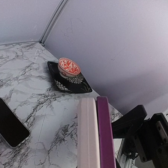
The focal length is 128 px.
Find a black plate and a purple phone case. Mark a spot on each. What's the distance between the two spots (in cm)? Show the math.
Black plate: pixel (77, 84), depth: about 60.8 cm
Purple phone case: pixel (106, 140), depth: about 6.2 cm
Difference in the image plane: about 12.0 cm
Depth difference = 60.8 - 6.2 = 54.6 cm
Straight-line distance = sqrt(difference in the image plane^2 + depth difference^2) = sqrt(12.0^2 + 54.6^2) = 55.9 cm
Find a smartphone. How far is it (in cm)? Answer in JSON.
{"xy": [5, 121], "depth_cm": 27.0}
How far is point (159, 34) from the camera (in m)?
0.547
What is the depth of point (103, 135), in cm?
6.4
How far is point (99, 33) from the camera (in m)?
0.647
